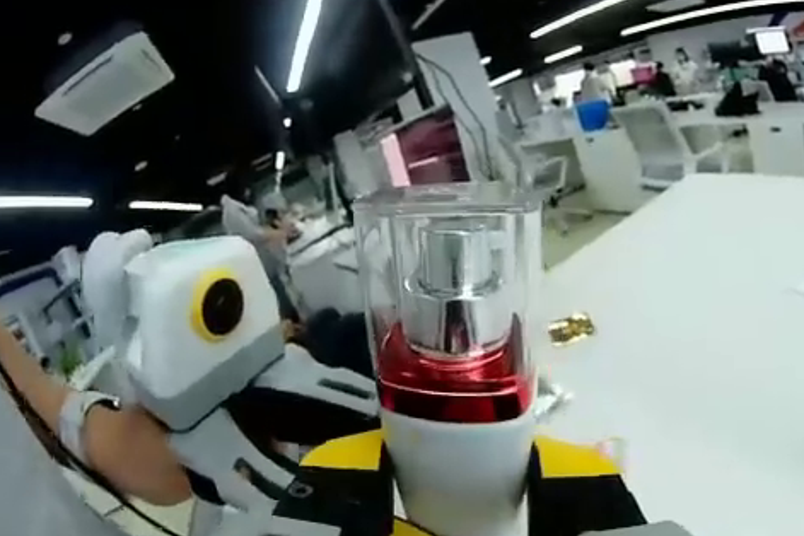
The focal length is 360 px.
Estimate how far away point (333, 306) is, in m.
1.794
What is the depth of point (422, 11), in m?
3.434
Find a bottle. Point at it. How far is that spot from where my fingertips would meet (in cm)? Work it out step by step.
Where the fingertips would meet: at (487, 419), depth ≈ 12.8 cm
Bottle: at (448, 250), depth ≈ 6.7 cm
Ahead = object depth − fingertip depth = 6.7 − 12.8 = -6.1 cm
Right of the fingertips ≈ -1.3 cm
Down from the fingertips ≈ -5.9 cm
Total distance = √(ahead² + right² + down²) = √((-6.1)² + (-1.3)² + (-5.9)²) = 8.6 cm
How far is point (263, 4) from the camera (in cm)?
194.4
